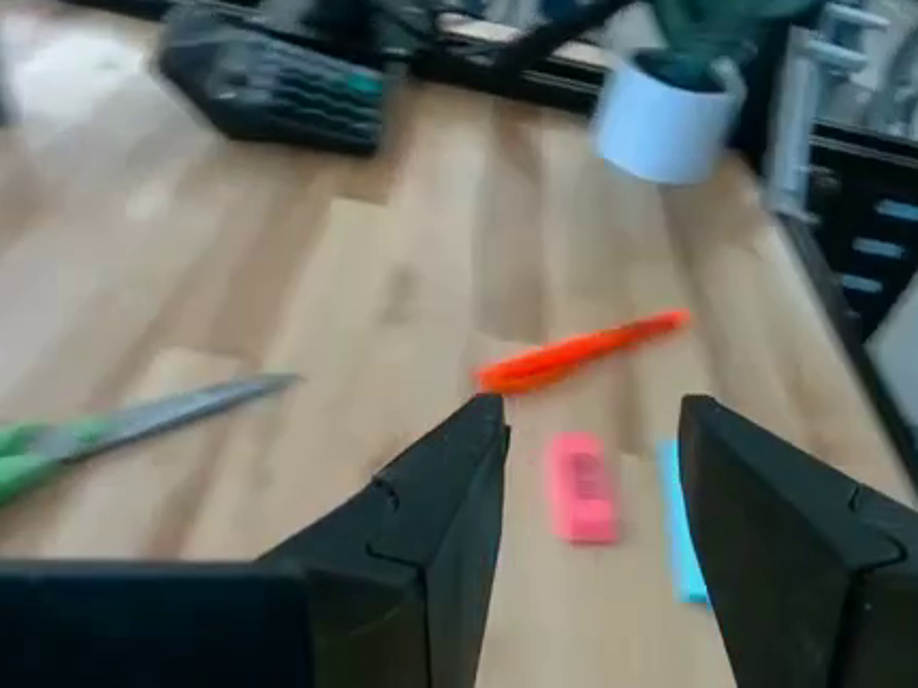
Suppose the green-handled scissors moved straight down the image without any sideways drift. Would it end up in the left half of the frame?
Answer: yes
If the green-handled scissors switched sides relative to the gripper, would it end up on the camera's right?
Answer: yes
